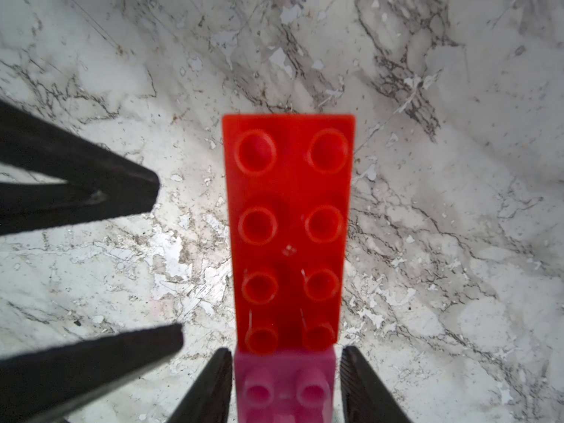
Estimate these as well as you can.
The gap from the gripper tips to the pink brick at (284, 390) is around 18 mm.
